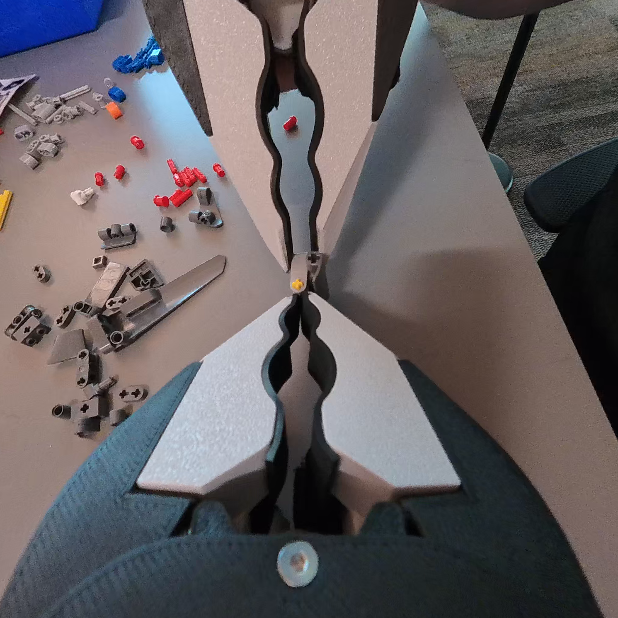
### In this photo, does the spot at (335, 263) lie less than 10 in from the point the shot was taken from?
Yes.

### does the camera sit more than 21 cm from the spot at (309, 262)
No.

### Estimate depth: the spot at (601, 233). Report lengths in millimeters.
~200 mm.

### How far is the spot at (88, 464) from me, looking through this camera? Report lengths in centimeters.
~6.4 cm.

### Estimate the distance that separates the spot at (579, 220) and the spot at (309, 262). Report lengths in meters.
~0.214 m.

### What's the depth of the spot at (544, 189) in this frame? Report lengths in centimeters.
~36.6 cm.

